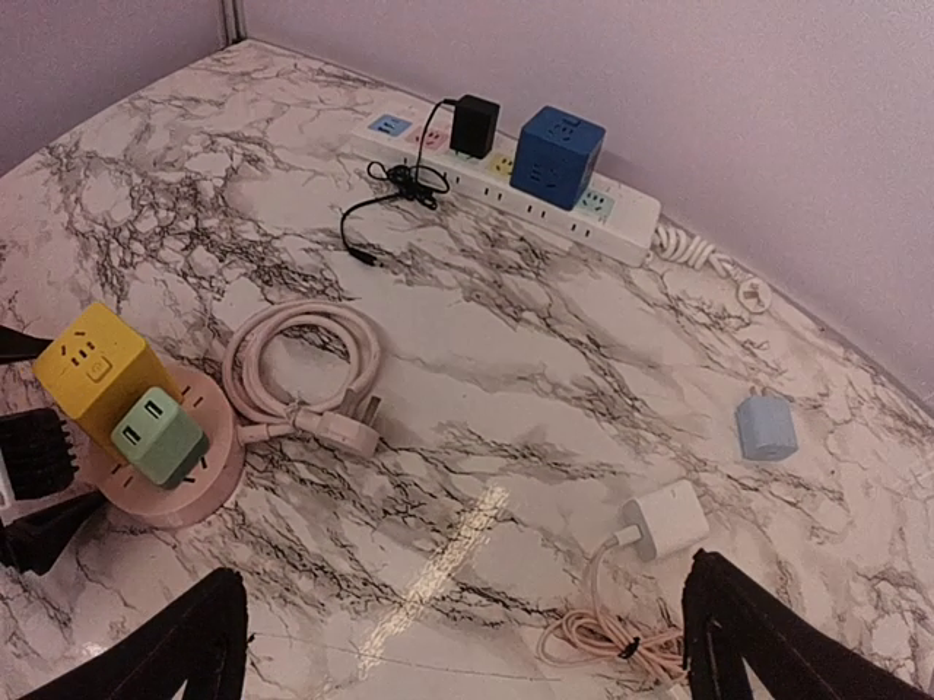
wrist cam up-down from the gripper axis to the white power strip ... 0.7 cm up
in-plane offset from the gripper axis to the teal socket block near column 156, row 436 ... 15.1 cm to the left; 5.0 cm down
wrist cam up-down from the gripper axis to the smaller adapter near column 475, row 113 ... 9.3 cm up
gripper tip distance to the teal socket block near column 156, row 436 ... 19.9 cm
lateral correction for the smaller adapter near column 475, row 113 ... right
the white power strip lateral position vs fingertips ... 14.0 cm to the right
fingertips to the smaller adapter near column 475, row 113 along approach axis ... 39.6 cm
